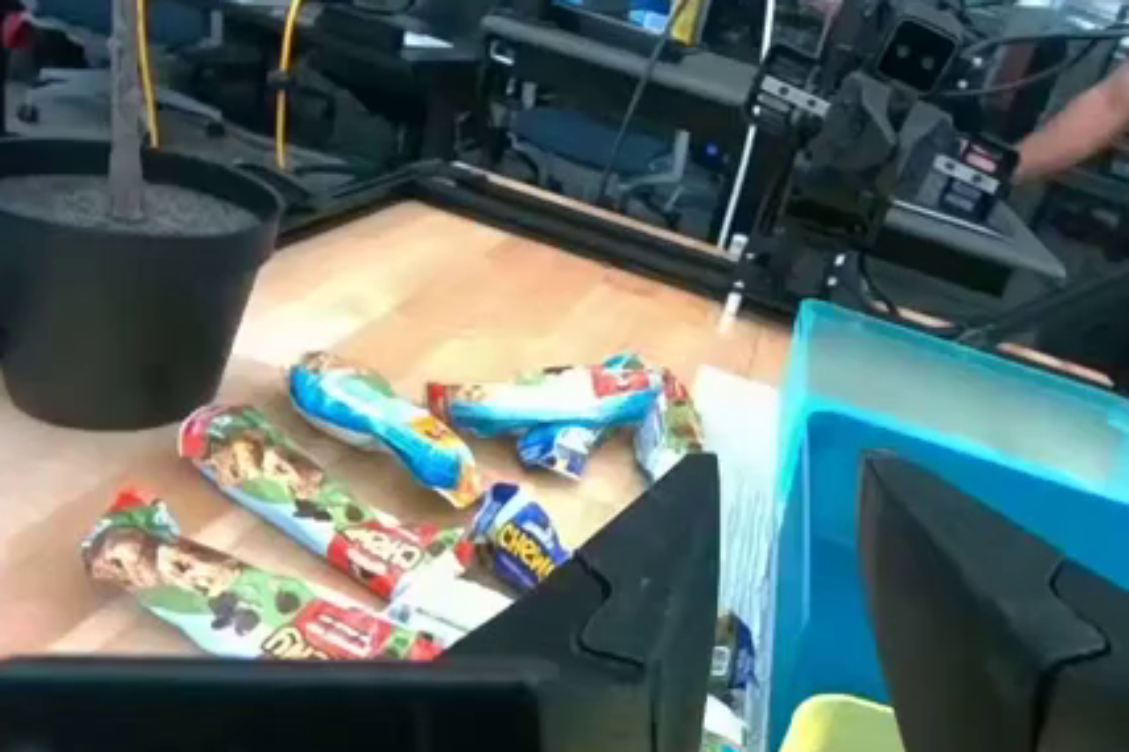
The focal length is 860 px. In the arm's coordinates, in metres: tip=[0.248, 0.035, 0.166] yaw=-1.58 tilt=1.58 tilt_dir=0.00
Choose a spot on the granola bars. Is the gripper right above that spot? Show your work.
Granola bars: pixel (346, 505)
Going straight down, the gripper lands: below the image
Error right in the image ≈ -0.113 m
Error up in the image ≈ 0.223 m
Image right, in the arm's axes = (cos(yaw), sin(yaw)) = (cos(-1.58), sin(-1.58)) = (-0.009, -1.000)
Image up, in the arm's axes = (-sin(yaw), cos(yaw)) = (1.000, -0.009)
Move = error right × image right + error up × image up = -0.113 × (-0.009, -1.000) + 0.223 × (1.000, -0.009) = (0.224, 0.111) m
Target = tip + move = (0.248, 0.035) + (0.224, 0.111) = (0.472, 0.146) m
Distance to move = √(0.224² + 0.111²) = 0.250 m
Lined up (within 0.02 m)? 0.250 ≥ 0.02, so no
